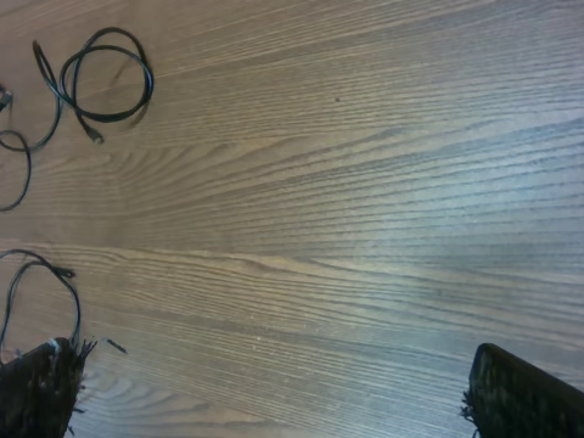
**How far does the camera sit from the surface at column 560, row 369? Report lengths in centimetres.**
The estimated depth of the surface at column 560, row 369 from the camera is 29.4 cm.

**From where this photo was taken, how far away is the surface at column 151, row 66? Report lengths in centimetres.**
The distance from the camera to the surface at column 151, row 66 is 48.9 cm.

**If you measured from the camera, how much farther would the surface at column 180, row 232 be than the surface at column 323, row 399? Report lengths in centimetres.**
The depth gap between the surface at column 323, row 399 and the farther surface at column 180, row 232 is 8.4 cm.

